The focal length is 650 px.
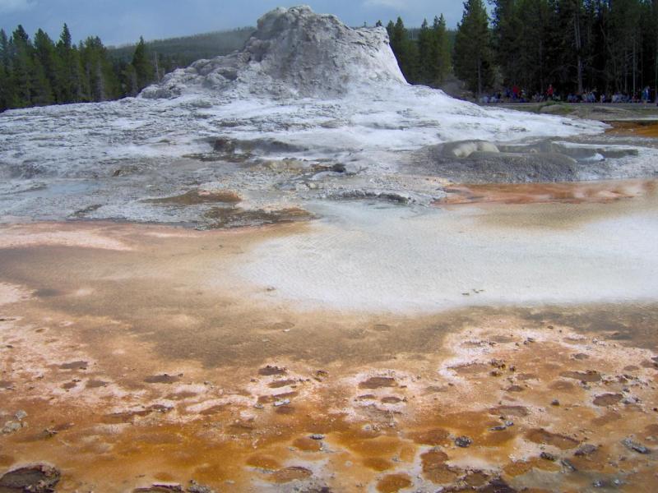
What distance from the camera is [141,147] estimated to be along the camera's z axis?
1152 cm

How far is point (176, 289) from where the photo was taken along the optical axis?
480 centimetres

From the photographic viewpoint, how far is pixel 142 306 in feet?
14.7

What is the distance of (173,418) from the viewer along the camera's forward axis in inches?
119

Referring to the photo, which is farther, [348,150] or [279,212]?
[348,150]

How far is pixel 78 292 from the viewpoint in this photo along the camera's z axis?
15.8 ft

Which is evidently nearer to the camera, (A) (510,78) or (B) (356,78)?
(B) (356,78)

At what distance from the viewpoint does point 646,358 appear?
3502mm

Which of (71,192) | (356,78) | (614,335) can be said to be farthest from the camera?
(356,78)

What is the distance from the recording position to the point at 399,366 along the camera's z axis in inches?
138

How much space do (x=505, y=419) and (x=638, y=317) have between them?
1611 mm

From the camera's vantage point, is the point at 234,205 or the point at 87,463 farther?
the point at 234,205

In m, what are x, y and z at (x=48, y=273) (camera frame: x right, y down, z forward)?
(-2.32, 0.22, 5.34)

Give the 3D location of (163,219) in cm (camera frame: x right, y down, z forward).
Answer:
(-187, -30, 729)

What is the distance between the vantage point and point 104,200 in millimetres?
8438

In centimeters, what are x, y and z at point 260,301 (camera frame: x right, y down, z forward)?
(-48, 38, 451)

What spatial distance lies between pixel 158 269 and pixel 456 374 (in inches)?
113

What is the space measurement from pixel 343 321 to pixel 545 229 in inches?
119

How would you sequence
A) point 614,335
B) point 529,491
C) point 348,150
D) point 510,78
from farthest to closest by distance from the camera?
point 510,78 > point 348,150 > point 614,335 > point 529,491

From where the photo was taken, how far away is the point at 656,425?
2861 millimetres

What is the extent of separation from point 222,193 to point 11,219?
2522 mm

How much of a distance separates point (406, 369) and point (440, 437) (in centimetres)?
69

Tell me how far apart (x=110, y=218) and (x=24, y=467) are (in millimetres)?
5202
